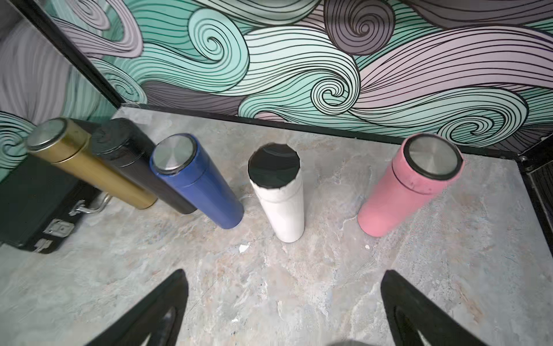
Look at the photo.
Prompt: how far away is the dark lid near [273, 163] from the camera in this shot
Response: approximately 219 millimeters

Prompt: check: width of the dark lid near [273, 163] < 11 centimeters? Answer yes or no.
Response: yes

